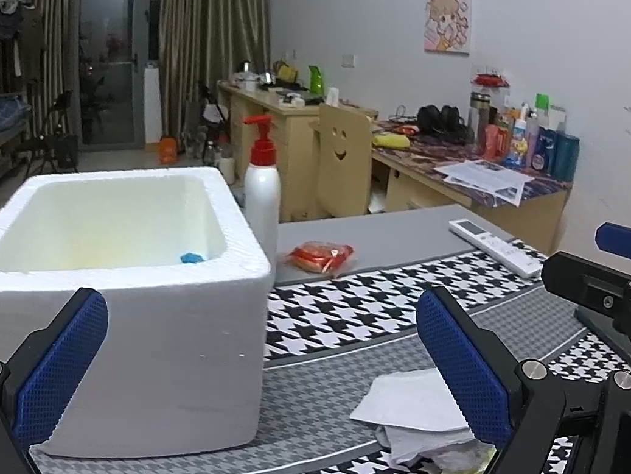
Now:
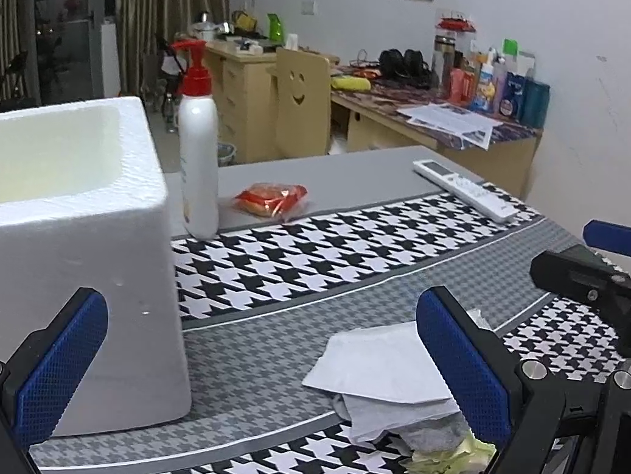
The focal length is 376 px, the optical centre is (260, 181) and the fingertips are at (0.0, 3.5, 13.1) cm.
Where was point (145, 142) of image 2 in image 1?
[238, 217]
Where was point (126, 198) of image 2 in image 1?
[239, 269]
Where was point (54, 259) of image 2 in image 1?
[178, 315]
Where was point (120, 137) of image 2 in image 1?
[213, 210]
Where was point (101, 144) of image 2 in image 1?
[185, 209]
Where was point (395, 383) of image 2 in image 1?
[428, 415]
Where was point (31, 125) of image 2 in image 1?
[121, 186]
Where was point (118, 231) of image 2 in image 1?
[234, 295]
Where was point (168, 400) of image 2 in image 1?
[241, 428]
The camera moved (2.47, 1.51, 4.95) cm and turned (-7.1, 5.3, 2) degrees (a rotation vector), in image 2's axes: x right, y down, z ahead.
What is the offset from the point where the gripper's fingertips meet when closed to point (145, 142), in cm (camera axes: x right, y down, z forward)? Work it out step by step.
Match in image 1: (238, 217)
Lens distortion: too large to triangulate
Depth by eye ≈ 19.2 cm
Right of the camera ≈ -6.1 cm
Down from the camera ≈ -2.1 cm
Offset = (right, down, depth) - fingertips = (-6.1, -2.1, 19.2) - (0.0, 3.5, 13.1) = (-6.1, -5.6, 6.1) cm
If I closed now, would that point be between the fingertips? no
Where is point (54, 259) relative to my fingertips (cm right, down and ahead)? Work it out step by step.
Match in image 1: (178, 315)
Lens distortion: too large to triangulate
Depth by eye ≈ 12.7 cm
Right of the camera ≈ -7.9 cm
Down from the camera ≈ 3.0 cm
Offset = (right, down, depth) - fingertips = (-7.9, 3.0, 12.7) - (0.0, 3.5, 13.1) = (-7.9, -0.5, -0.4) cm
If I closed now, would that point be between the fingertips? no
